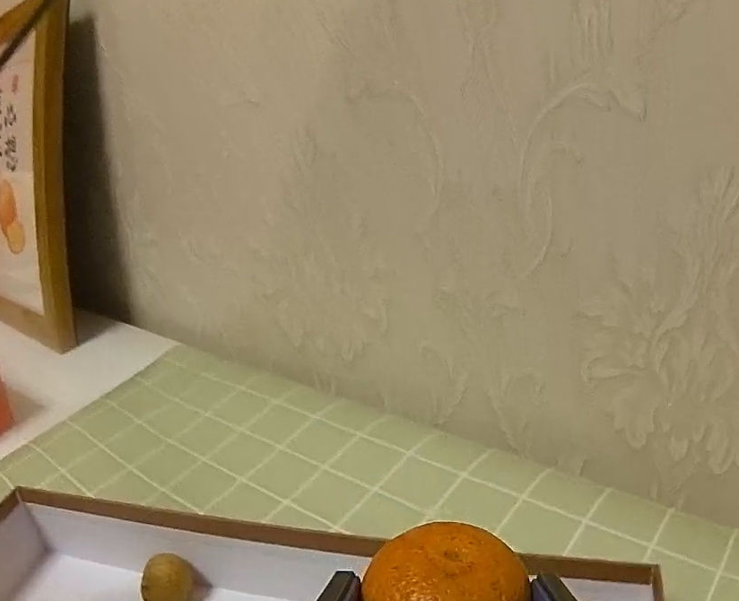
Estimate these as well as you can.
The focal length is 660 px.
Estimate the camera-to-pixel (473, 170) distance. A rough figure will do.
The camera is 376 millimeters from pixel (473, 170).
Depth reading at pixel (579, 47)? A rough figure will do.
About 313 millimeters from the camera.
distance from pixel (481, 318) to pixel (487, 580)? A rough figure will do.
Straight line: 289 millimeters.
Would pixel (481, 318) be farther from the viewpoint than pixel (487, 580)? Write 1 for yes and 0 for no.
1
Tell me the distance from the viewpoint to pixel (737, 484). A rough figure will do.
I'd say 323 millimeters.
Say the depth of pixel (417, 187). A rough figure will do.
Roughly 405 millimeters from the viewpoint.
